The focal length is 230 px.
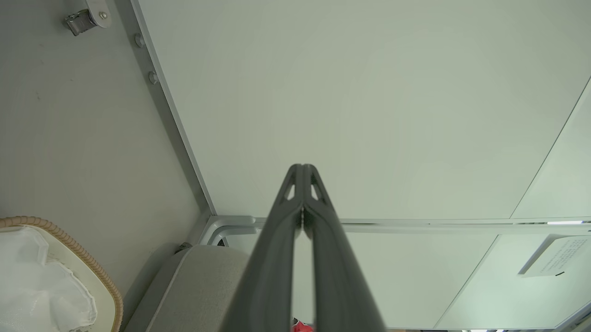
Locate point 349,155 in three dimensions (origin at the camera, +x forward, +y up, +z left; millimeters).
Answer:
(687, 14, -162)

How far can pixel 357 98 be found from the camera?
581 mm

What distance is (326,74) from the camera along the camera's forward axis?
0.55 m

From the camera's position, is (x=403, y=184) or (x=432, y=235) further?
(x=432, y=235)

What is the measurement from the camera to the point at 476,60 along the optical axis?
48.8 cm

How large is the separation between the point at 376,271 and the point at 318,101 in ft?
2.67

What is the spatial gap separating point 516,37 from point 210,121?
757 millimetres

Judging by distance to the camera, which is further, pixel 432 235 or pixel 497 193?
pixel 432 235

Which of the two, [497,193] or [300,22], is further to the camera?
[497,193]

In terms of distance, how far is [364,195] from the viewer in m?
0.77

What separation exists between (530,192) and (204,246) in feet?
3.32

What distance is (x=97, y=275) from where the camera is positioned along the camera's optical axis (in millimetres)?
341

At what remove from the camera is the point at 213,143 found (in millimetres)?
701

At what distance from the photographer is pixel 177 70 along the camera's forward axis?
0.57m

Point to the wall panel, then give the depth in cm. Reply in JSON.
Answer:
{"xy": [369, 92], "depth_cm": 56.8}

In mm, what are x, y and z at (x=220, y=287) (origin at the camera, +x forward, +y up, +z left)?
(551, -312, 185)

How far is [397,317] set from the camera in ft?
4.06

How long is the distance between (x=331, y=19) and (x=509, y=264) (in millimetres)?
1145
